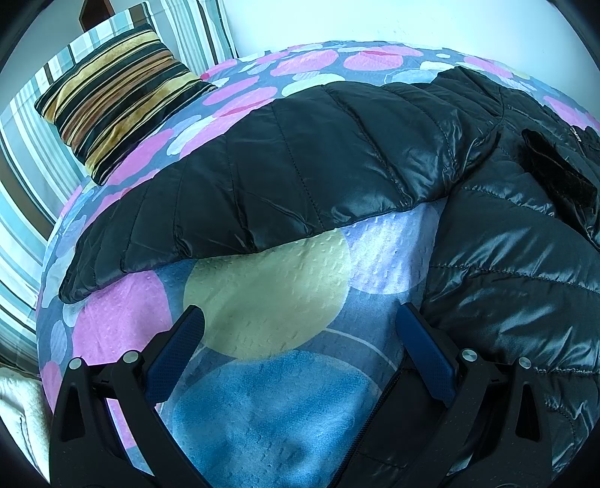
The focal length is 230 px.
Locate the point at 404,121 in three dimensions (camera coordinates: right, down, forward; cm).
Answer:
(7.0, -8.3, 13.2)

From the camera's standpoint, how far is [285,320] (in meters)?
0.107

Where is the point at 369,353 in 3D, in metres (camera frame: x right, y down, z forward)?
(0.030, 0.048, 0.090)

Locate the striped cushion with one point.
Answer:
(116, 98)

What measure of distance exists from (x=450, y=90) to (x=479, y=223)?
0.177 m

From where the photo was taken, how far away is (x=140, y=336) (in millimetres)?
116

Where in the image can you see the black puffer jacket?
[506,282]

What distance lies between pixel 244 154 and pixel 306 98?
73 mm

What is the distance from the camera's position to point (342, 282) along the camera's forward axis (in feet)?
0.373

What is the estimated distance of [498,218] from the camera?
8.5cm

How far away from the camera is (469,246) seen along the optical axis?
0.091 meters

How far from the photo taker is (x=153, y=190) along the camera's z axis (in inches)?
7.06

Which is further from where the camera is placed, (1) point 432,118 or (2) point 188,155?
(2) point 188,155

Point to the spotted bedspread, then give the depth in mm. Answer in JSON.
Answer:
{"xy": [263, 300], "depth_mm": 115}

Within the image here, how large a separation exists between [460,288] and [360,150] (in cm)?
9.9

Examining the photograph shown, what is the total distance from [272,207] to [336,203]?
38 millimetres

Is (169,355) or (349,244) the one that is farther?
(349,244)

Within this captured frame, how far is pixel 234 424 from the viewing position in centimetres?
7.8

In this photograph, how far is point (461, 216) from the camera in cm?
10.0

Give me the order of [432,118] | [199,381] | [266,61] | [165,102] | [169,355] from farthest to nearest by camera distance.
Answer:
[266,61] > [165,102] > [432,118] > [199,381] > [169,355]
